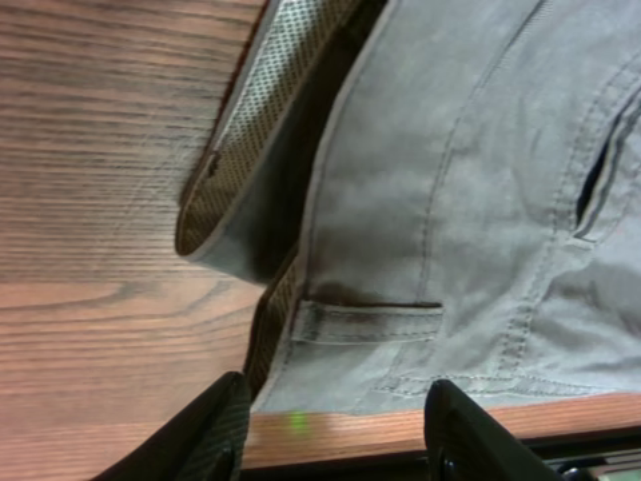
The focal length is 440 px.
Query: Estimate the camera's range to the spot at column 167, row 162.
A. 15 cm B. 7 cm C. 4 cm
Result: A. 15 cm
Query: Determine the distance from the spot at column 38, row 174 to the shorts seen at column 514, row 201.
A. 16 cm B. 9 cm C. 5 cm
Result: A. 16 cm
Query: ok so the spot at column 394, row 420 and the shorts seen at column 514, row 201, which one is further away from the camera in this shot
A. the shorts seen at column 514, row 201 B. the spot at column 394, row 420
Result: B. the spot at column 394, row 420
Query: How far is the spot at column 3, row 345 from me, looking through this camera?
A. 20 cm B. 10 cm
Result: A. 20 cm
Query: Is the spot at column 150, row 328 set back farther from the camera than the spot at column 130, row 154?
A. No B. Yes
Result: B. Yes
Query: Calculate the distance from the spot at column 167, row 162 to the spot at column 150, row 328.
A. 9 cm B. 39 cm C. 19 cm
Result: A. 9 cm
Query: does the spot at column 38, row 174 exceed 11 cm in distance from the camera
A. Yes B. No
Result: A. Yes
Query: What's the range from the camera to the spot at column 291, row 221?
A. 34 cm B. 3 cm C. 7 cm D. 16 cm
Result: D. 16 cm
